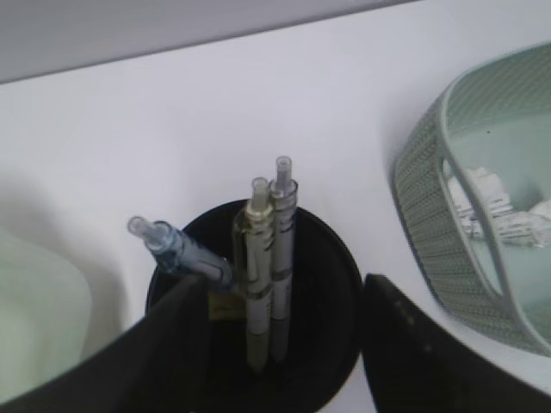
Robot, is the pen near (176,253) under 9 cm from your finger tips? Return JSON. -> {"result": true}
